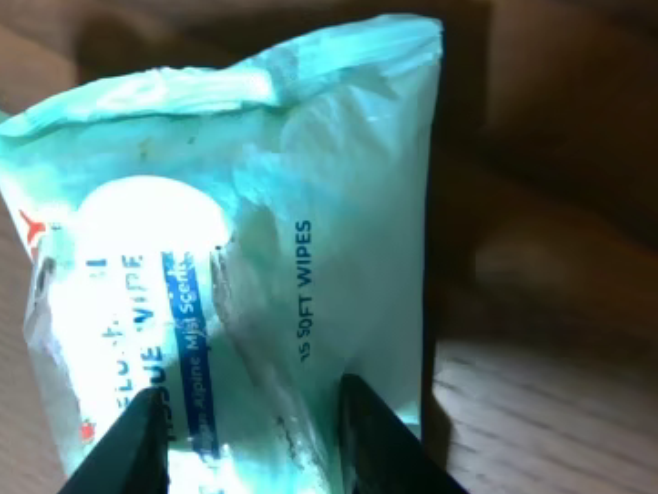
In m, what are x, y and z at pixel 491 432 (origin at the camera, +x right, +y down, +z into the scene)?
(0.028, 0.032, 0.111)

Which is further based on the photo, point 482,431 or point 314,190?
point 482,431

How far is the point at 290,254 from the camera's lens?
0.08 m

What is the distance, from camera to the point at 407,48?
8.6cm

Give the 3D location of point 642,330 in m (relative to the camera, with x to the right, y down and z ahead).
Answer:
(0.046, 0.012, 0.098)

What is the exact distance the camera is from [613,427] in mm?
104

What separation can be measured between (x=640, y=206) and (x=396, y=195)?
35 millimetres

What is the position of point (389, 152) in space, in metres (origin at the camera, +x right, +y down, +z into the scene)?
(0.008, -0.014, 0.086)

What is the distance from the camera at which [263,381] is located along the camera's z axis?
87mm

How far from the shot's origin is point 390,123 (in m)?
0.09

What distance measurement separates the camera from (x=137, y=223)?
80 mm

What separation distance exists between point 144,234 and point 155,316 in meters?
0.01

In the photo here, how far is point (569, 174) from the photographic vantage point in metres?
0.09

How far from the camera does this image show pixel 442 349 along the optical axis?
10.9 centimetres

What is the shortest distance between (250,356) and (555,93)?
58 millimetres

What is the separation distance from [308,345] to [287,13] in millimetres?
55

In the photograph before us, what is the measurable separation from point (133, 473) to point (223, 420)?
0.02 metres

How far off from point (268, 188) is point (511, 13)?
0.04 metres

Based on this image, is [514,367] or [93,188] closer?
[93,188]

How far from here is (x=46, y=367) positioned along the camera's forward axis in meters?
0.10

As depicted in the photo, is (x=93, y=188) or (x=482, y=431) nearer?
(x=93, y=188)
